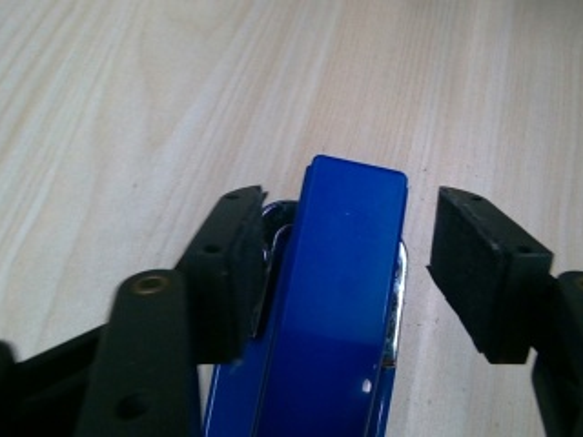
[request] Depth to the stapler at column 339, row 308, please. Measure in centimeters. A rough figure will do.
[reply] 9
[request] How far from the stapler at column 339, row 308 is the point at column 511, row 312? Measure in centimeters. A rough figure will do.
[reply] 3
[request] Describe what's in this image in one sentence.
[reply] A black two-fingered gripper is positioned around a shiny blue object with chrome-looking metal parts, which looks like a stapler, on a pale wood-grain surface.
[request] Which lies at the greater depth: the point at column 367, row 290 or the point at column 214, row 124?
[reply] point at column 214, row 124
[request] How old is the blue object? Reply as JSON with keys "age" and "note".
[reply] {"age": null, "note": "can't tell the age from a photo"}
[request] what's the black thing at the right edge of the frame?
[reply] one of the gripper's fingers
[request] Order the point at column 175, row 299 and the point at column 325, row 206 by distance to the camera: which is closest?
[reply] point at column 175, row 299
